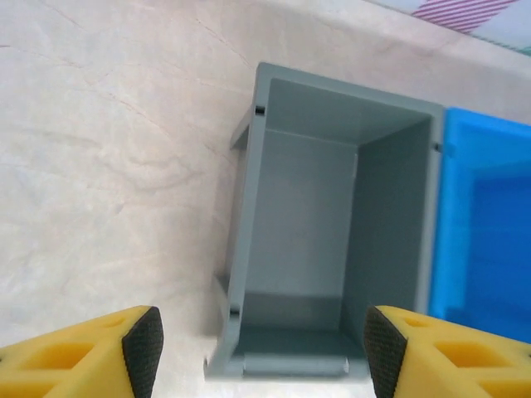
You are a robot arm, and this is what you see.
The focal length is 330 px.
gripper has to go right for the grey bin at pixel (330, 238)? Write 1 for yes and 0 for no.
1
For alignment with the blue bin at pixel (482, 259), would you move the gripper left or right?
right
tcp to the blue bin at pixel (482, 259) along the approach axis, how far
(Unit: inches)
about 9.2in
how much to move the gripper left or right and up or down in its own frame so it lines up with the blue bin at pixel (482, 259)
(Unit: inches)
right by 10.0in, down by 5.9in
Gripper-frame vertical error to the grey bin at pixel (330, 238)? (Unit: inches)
down by 4.7in
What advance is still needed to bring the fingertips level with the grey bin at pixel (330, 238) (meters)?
about 0.230m
